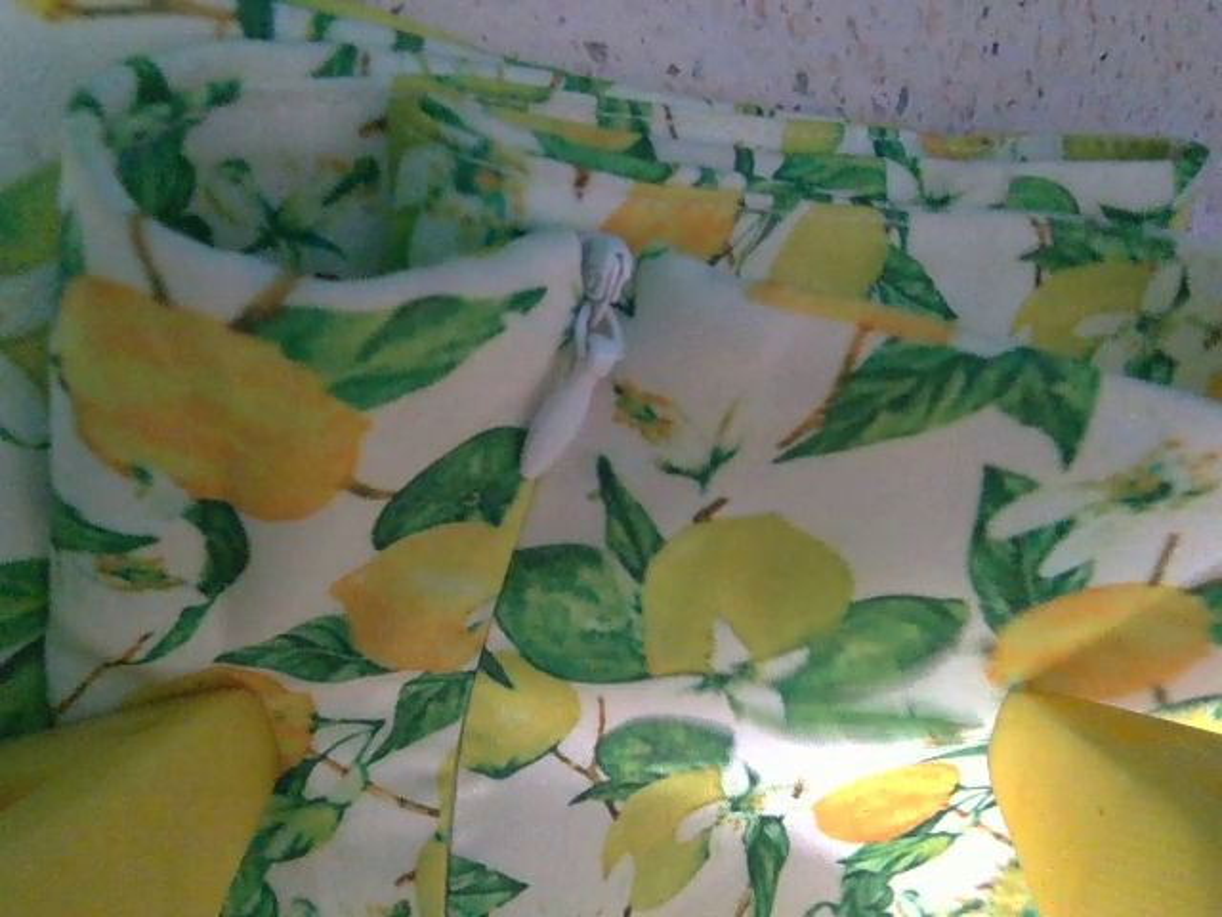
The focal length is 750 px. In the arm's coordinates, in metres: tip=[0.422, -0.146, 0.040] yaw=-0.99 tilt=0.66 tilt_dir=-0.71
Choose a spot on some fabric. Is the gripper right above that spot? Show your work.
Fabric: pixel (673, 677)
Spot straight below the gripper: (616, 726)
Gap right in the image: about 0.006 m
Gap up in the image: about 0.007 m
Image right, in the arm's axes = (cos(yaw), sin(yaw)) = (cos(-0.99), sin(-0.99)) = (0.549, -0.836)
Image up, in the arm's axes = (-sin(yaw), cos(yaw)) = (0.836, 0.549)
Move = gap right * image right + gap up * image up = 0.006 * (0.549, -0.836) + 0.007 * (0.836, 0.549) = (0.009, -0.001) m
Target = tip + move = (0.422, -0.146) + (0.009, -0.001) = (0.431, -0.147) m
Length of the move = sqrt(0.009^2 + (-0.001)^2) = 0.009 m
Lined up (within 0.02 m)? 0.009 < 0.02, so yes
